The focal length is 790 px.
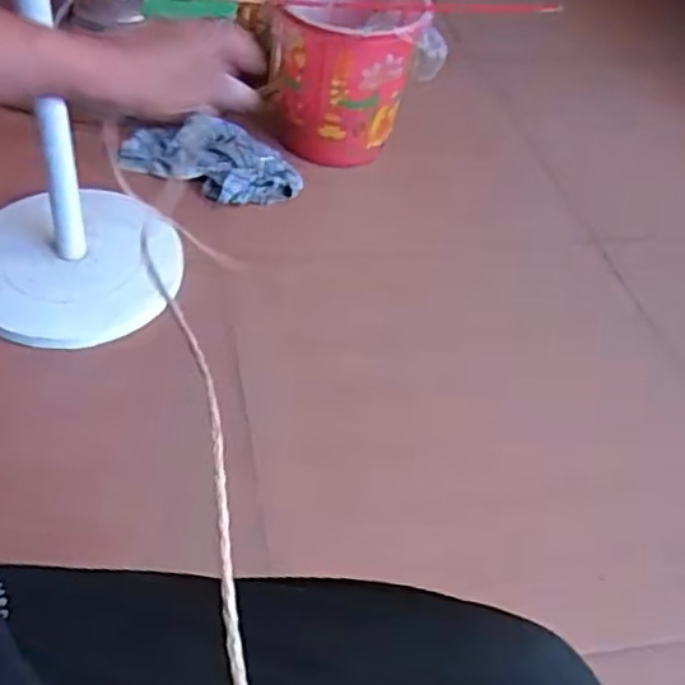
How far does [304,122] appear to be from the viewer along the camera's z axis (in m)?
1.277

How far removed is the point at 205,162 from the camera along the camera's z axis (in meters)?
1.251

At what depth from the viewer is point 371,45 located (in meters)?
1.130

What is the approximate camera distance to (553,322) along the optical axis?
1.095m

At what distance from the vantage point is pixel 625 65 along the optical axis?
5.603 feet

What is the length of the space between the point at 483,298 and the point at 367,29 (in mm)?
425

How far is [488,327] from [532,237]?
0.268 metres

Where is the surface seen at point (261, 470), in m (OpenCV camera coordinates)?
(-0.101, 0.156, 0.992)

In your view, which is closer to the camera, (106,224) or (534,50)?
(106,224)

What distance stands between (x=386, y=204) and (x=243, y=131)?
0.271 m

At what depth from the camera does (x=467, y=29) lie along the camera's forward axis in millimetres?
1665

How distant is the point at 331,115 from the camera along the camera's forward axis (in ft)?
4.069

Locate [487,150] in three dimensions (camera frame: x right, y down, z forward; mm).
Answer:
(281, -376, 1542)

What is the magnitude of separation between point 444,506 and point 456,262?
40.0 centimetres

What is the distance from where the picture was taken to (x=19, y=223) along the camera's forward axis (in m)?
1.058

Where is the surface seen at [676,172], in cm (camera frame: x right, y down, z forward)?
(60.7, -31.4, 148.0)

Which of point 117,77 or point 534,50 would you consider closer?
point 117,77

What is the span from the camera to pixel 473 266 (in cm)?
121.2

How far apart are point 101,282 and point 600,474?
0.659 meters

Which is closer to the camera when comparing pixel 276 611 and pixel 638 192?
pixel 276 611

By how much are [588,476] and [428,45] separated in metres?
0.672

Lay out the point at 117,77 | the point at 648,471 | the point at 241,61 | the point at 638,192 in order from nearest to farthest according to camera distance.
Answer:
the point at 117,77, the point at 241,61, the point at 648,471, the point at 638,192

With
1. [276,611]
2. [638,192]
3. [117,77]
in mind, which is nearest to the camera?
[276,611]
